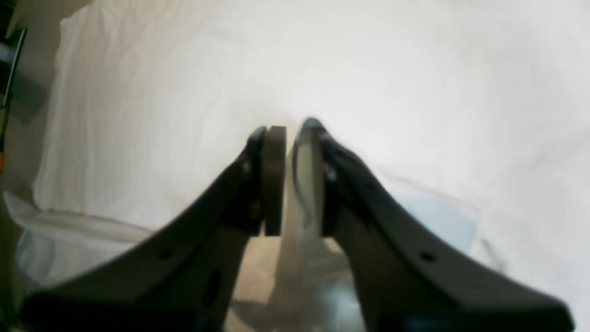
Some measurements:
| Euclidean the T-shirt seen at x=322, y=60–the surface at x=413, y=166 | 98 mm |
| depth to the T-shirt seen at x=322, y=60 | 185 mm |
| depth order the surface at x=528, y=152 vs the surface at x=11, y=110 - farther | The surface at x=11, y=110 |
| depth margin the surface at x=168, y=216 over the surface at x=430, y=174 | 98 mm |
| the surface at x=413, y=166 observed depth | 150 mm |
